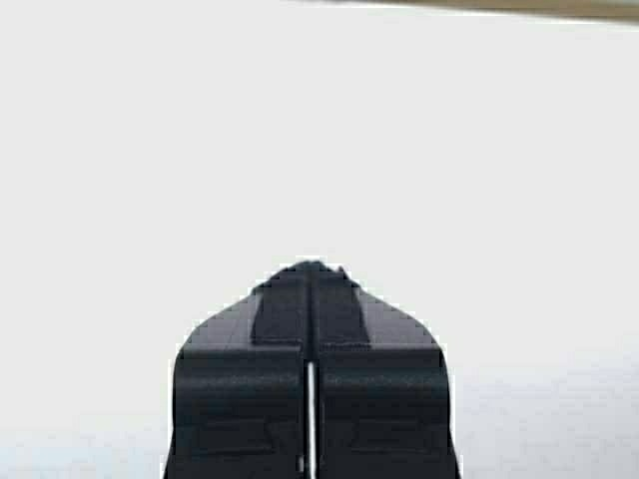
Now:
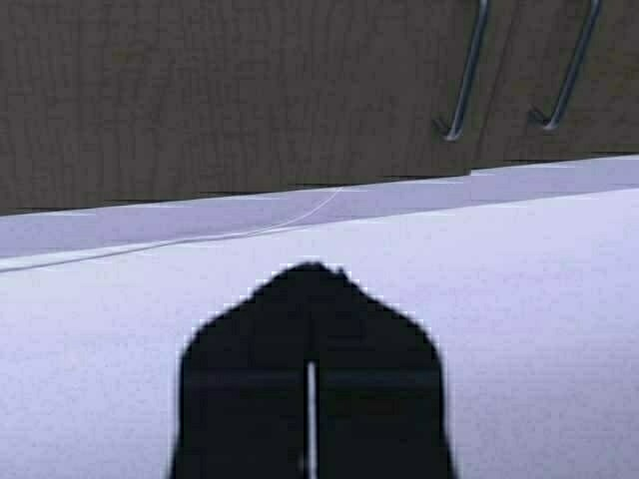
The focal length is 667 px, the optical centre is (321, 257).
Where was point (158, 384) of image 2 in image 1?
[57, 248]
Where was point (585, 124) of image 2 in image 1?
out of view
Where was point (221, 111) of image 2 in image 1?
out of view
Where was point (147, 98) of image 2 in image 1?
out of view
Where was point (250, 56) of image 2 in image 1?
out of view
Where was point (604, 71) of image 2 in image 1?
out of view
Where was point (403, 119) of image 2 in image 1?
out of view
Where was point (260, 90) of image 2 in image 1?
out of view
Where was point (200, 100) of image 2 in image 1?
out of view
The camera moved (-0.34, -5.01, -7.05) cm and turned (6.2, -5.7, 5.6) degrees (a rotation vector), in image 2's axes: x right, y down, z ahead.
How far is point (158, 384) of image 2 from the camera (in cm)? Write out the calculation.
Same point in image 1: (57, 248)
Lens distortion: small
Without the rotation = (57, 248) rotated by (-6.2, 5.7, -5.6) degrees = (133, 341)
Parallax in y = 341 - 384 = -43 px
Pixels from centre = 341 - 257 = 84 px
Depth = (focal length * move down - pixels from centre * move ahead) / parallax = (667 * (-5.01) - 84 * (-7.05)) / (-43) = (-3341.67 - (-592.2)) / (-43) = -2749.47 / (-43) = 63.9 cm
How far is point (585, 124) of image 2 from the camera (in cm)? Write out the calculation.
Same point in image 1: out of view, so can't triangulate
Estimated depth ~ 45.0 cm
